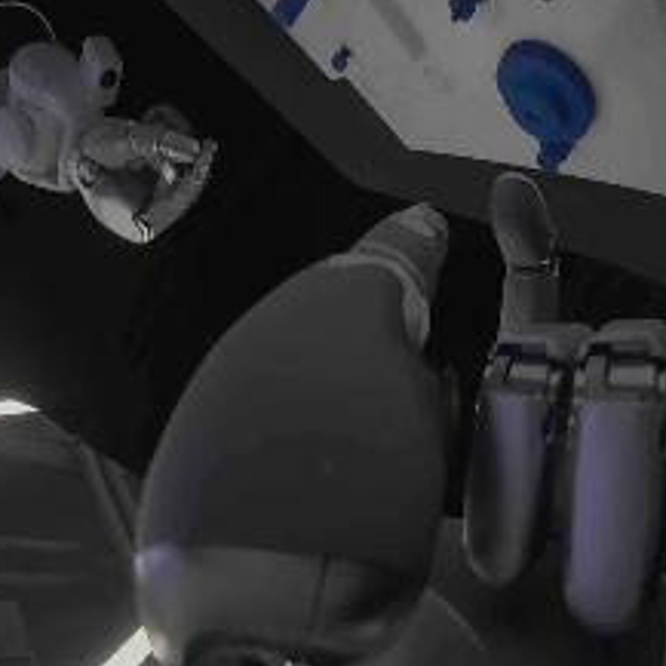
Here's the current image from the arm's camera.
### Camera-to-blue knob seen at <544, 99> range?
18.1 cm

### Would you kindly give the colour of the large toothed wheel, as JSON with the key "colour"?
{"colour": "blue"}

### How far away from the viewer does pixel <105, 78> sit?
36.5 cm

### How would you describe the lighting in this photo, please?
Dim, with dark shadows.

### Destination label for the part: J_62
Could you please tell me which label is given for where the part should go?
The part should go to J_62.

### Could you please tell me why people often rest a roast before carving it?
Resting lets the juices settle, so the meat stays moister when it is carved.

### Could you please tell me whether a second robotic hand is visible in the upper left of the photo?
Yes, there is another robotic hand in the upper left.

